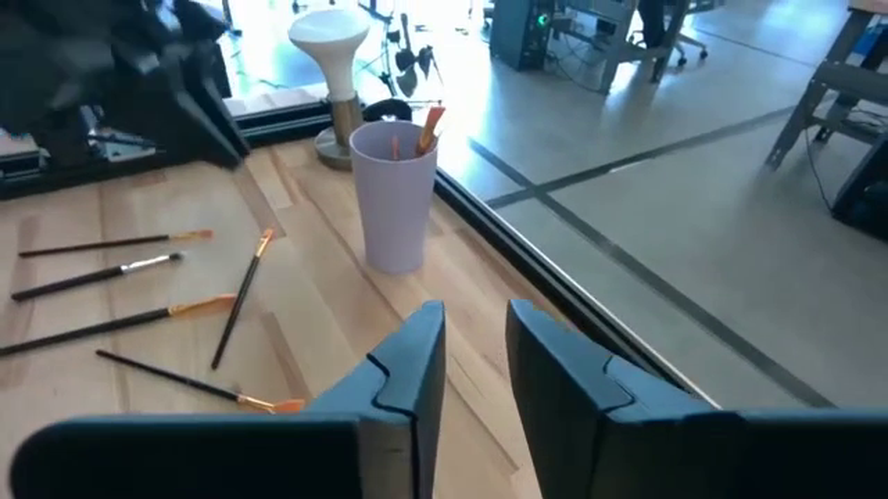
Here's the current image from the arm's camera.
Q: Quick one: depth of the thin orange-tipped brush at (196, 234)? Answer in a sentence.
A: I'd estimate 46.9 centimetres.
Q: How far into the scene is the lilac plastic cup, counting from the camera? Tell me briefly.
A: About 37.1 centimetres.
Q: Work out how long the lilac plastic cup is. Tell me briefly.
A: 14.3 centimetres end to end.
